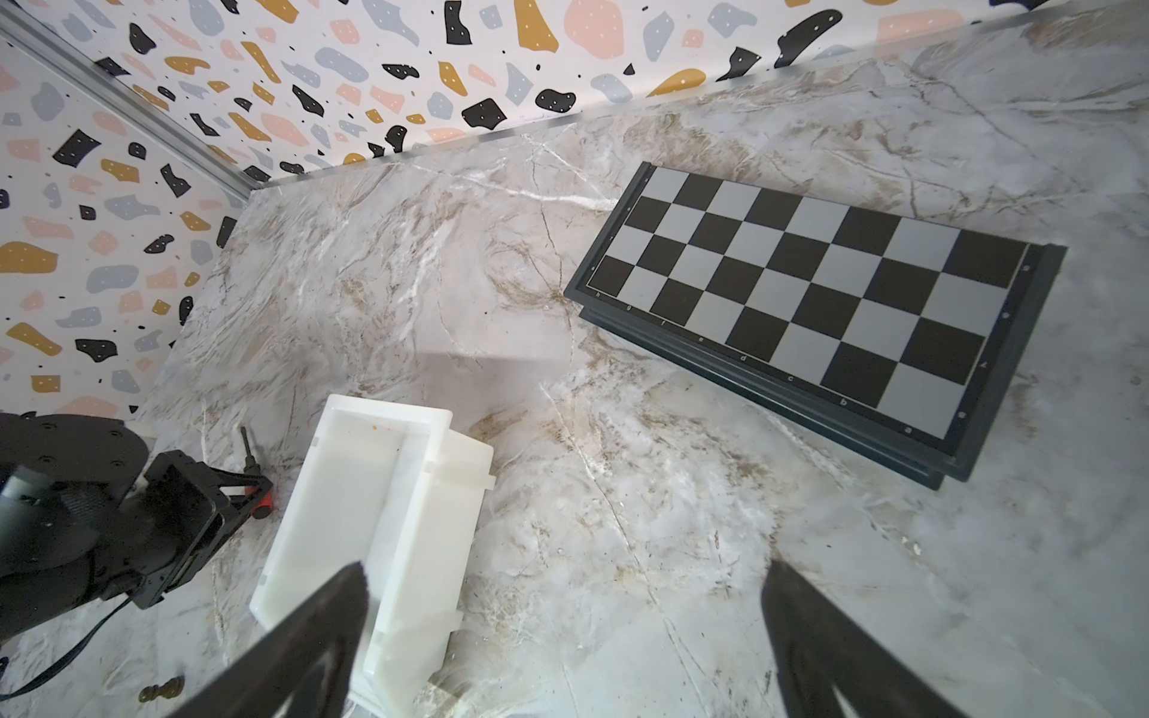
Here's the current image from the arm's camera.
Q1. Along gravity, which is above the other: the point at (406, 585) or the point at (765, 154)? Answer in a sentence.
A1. Of the point at (406, 585) and the point at (765, 154), the point at (406, 585) is higher.

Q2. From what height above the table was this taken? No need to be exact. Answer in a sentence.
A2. The lens's height over the table is 11 inches.

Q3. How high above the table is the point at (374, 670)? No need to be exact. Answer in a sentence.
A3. The point at (374, 670) is 3 inches above the table.

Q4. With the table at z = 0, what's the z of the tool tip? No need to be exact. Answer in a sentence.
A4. The fingertips are 7 inches off the table.

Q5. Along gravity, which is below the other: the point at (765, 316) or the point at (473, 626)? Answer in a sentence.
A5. Of the point at (765, 316) and the point at (473, 626), the point at (473, 626) is lower.

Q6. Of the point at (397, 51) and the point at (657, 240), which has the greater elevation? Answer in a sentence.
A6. The one that's higher is the point at (397, 51).

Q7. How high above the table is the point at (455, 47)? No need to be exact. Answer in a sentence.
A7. The point at (455, 47) is 3 inches above the table.

